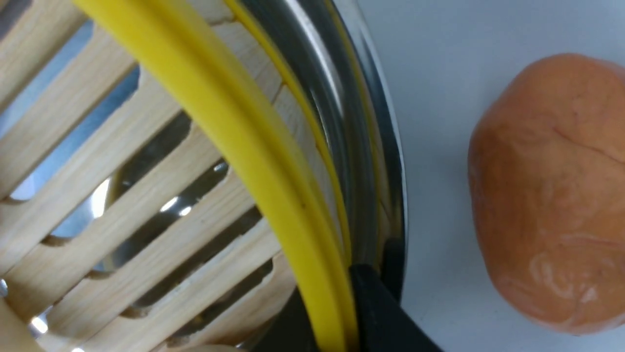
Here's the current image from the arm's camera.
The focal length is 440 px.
Prompt: Depth reading at the spot at pixel (334,325)? Use mm.
Response: 81

Prompt: Tell me how far into the scene the spot at pixel (486,313) sits, measured from the camera. Use mm.
Response: 197

Prompt: Find the depth of the spot at pixel (531,234). Use mm.
Response: 138

